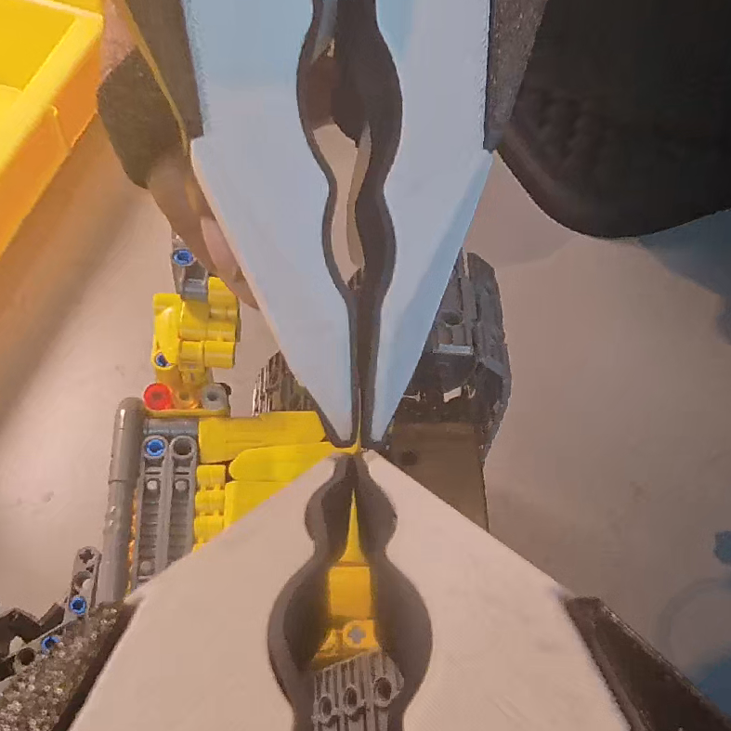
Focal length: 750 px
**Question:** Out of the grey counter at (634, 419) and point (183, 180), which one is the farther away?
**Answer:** the grey counter at (634, 419)

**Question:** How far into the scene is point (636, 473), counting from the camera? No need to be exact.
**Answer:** 33 centimetres

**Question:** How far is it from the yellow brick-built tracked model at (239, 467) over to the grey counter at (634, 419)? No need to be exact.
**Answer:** 21 centimetres

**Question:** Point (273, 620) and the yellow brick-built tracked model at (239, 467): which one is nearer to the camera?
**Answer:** point (273, 620)

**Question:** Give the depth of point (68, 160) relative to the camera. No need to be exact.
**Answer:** 42 centimetres

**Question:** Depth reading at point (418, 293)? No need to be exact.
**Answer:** 16 centimetres

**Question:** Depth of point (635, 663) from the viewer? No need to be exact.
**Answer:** 8 centimetres

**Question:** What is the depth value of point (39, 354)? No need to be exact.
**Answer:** 35 centimetres

